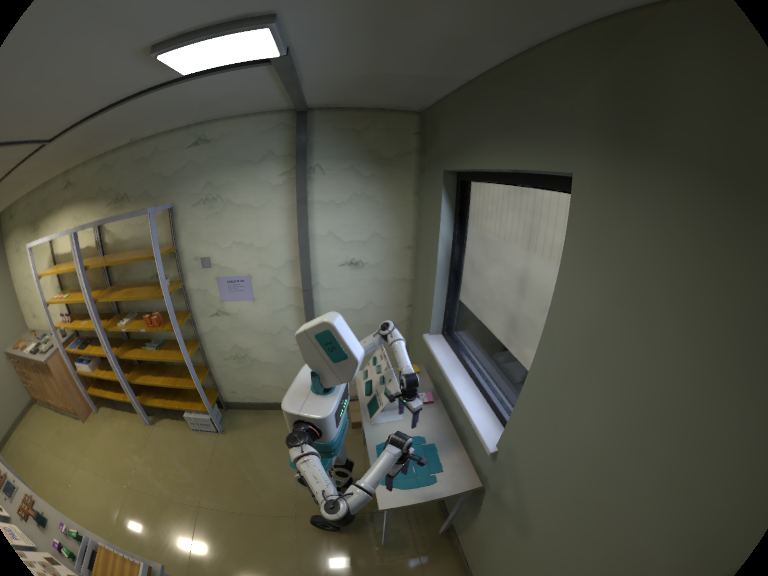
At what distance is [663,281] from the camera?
1.122 feet

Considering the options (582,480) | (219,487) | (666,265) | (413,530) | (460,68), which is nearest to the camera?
(666,265)

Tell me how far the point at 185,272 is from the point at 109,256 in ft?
2.609

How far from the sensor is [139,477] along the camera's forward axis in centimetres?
127.4

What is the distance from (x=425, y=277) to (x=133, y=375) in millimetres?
2838

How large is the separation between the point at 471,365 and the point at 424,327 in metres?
0.554

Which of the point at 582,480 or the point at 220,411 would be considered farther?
the point at 220,411

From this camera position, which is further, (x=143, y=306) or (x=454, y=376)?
(x=143, y=306)

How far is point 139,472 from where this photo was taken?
1318 mm

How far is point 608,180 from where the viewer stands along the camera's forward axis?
454 mm

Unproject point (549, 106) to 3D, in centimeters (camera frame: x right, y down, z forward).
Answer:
(49.1, -53.9, 58.0)

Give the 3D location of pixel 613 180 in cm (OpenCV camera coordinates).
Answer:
(53.1, -24.9, 44.0)

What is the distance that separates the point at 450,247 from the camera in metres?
1.609

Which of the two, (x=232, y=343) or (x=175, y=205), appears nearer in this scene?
(x=175, y=205)

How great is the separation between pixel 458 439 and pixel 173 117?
8.322 feet

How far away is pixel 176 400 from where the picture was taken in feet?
6.346

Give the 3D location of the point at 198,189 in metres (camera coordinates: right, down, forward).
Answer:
(-1.331, -0.707, 1.559)

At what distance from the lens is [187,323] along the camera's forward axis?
6.272 ft

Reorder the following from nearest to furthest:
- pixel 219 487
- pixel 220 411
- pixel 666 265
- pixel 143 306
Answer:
pixel 666 265, pixel 219 487, pixel 143 306, pixel 220 411

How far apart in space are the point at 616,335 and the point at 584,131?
0.514 metres

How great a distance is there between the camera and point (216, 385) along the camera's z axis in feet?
7.074

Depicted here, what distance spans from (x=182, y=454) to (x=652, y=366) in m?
3.038

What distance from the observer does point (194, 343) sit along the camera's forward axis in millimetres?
1910
